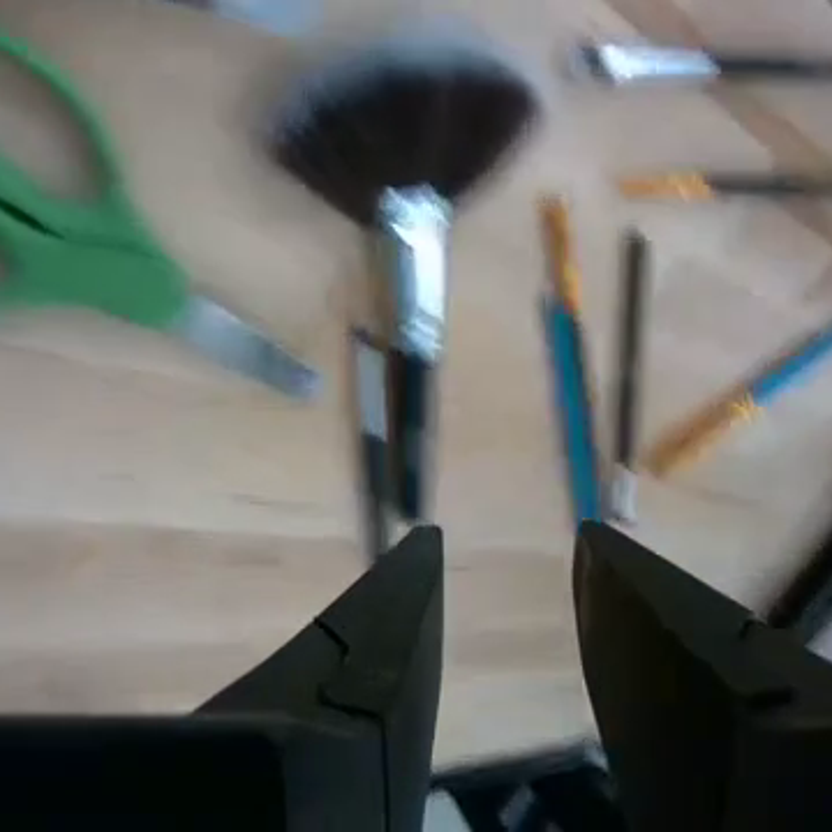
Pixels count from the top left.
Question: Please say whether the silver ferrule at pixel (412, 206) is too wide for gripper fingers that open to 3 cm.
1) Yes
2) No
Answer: 2

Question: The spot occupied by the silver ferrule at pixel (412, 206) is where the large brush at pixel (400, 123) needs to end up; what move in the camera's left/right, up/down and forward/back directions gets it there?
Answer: Right 0.2 cm; down 1.6 cm; forward 1.2 cm.

